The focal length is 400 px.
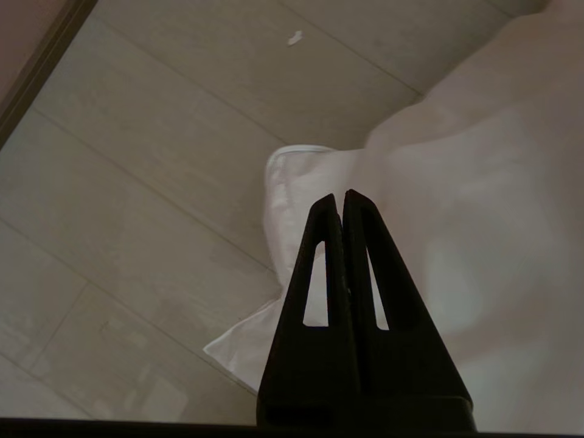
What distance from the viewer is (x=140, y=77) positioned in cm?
68.8

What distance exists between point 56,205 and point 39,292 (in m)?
0.169

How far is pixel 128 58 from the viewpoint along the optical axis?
0.687 metres

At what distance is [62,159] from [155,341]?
36.8 cm

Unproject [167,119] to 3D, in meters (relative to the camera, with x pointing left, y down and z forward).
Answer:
(0.213, -0.171, 0.691)

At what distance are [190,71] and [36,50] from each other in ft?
0.847

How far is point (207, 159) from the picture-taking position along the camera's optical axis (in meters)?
0.691

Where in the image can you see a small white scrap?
(294, 38)

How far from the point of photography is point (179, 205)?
70.8 centimetres

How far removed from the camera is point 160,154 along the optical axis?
0.700 meters

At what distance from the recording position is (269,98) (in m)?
0.673

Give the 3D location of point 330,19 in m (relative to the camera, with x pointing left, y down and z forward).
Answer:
(-0.065, -0.335, 0.664)

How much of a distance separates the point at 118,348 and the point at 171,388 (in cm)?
12.4

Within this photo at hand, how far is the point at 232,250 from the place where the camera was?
70.2cm

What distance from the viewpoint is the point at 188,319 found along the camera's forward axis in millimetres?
723
